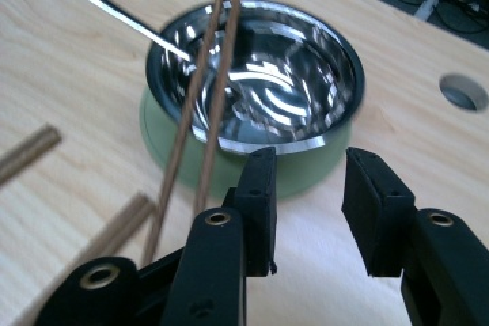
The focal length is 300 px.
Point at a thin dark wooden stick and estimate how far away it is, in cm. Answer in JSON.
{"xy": [45, 139], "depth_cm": 19.2}
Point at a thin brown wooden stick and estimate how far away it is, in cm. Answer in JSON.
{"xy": [216, 109], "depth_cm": 16.0}
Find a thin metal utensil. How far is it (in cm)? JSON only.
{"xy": [128, 19], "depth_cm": 17.5}
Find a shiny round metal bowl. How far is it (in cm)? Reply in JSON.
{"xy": [295, 91], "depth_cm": 23.0}
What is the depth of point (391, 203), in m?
0.071
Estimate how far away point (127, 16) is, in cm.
17.4
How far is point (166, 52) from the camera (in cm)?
18.6
